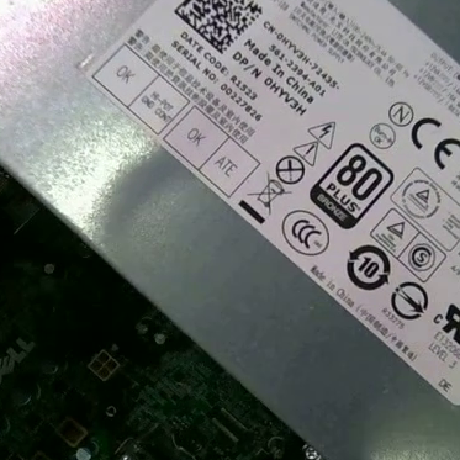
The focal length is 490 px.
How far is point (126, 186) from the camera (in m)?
0.074
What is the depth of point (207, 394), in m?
0.213
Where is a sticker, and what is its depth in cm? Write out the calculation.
Pixel: (307, 102)
Endpoints: (270, 241), (440, 49)
Span in pixels = sqrt((440 - 270)^2 + (241 - 49)^2) = 256 px
Actual span ≈ 4.2 cm
Depth = focal length * actual span / span in pixels = 490 * 4.2 / 256 = 8.0 cm
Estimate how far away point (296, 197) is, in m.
0.076
